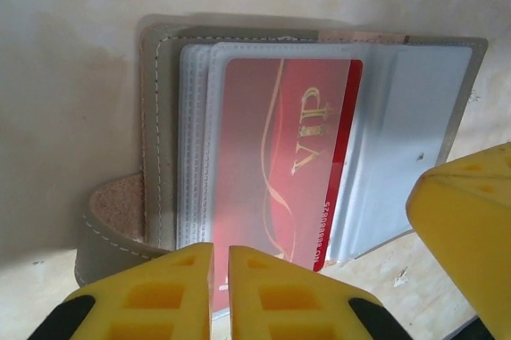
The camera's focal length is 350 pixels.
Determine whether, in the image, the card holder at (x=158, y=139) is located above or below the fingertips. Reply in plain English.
In the image, the card holder at (x=158, y=139) is above the fingertips.
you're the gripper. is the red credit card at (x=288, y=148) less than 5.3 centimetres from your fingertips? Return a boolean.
true
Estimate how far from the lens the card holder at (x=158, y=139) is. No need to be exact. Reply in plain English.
Along the camera's viewing axis, the card holder at (x=158, y=139) is 10 centimetres out.
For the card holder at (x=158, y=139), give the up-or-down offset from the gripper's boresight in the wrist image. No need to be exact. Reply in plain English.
In the eye-in-hand camera, the up/down gap between the gripper's aim and the card holder at (x=158, y=139) is 3 centimetres up.
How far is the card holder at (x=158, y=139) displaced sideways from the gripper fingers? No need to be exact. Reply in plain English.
Seen from the wrist camera, the card holder at (x=158, y=139) is offset from the fingertips by 2 centimetres left.
